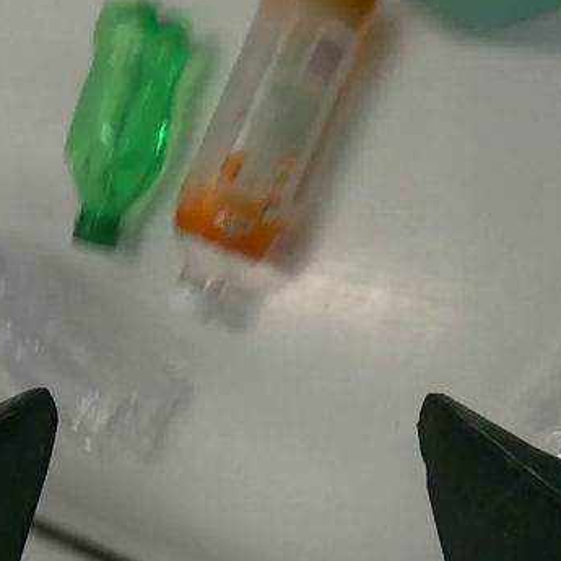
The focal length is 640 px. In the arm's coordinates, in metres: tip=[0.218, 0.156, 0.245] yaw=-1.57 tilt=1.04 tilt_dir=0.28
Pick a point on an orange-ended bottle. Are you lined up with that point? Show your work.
Orange-ended bottle: at (238, 200)
Going straight down, the gripper lands at: (428, 401)
Error right in the image ≈ -0.086 m
Error up in the image ≈ 0.108 m
Image right, in the arm's axes = (cos(yaw), sin(yaw)) = (cos(-1.57), sin(-1.57)) = (0.001, -1.000)
Image up, in the arm's axes = (-sin(yaw), cos(yaw)) = (1.000, 0.001)
Move = error right · image right + error up · image up = -0.086 · (0.001, -1.000) + 0.108 · (1.000, 0.001) = (0.108, 0.086) m
Goal = tip + move = (0.218, 0.156) + (0.108, 0.086) = (0.326, 0.242) m
Length of the move = √(0.108² + 0.086²) = 0.138 m
Lined up (within 0.02 m)? 0.138 ≥ 0.02, so no
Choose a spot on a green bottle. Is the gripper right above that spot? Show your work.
Green bottle: at (134, 109)
Going straight down, the gripper lands at: (428, 401)
Error right in the image ≈ -0.169 m
Error up in the image ≈ 0.183 m
Image right, in the arm's axes = (cos(yaw), sin(yaw)) = (cos(-1.57), sin(-1.57)) = (0.001, -1.000)
Image up, in the arm's axes = (-sin(yaw), cos(yaw)) = (1.000, 0.001)
Move = error right · image right + error up · image up = -0.169 · (0.001, -1.000) + 0.183 · (1.000, 0.001) = (0.183, 0.169) m
Goal = tip + move = (0.218, 0.156) + (0.183, 0.169) = (0.401, 0.325) m
Length of the move = √(0.183² + 0.169²) = 0.249 m
Lined up (within 0.02 m)? 0.249 ≥ 0.02, so no
